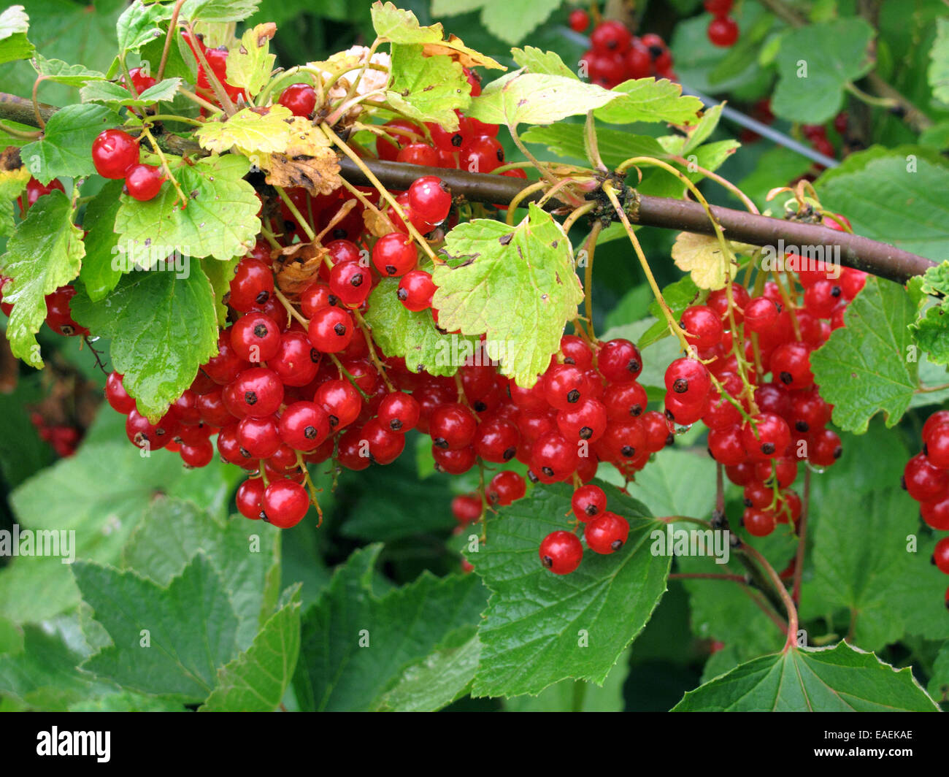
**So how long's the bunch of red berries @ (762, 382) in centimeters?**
Looks like 8.0 cm.

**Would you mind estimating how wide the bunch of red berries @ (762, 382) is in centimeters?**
I'd say 3.8 cm.

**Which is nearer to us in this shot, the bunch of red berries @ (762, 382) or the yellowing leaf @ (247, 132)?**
The nearer one is the yellowing leaf.

